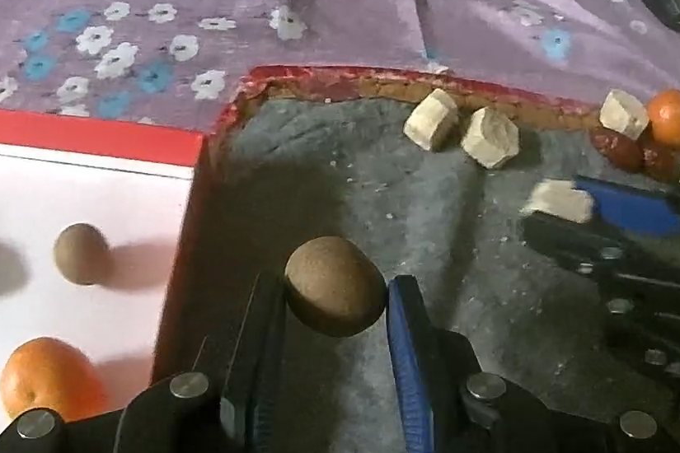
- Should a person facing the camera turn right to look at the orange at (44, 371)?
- yes
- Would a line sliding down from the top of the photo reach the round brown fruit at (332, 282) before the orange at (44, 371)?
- yes
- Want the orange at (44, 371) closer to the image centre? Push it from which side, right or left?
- left
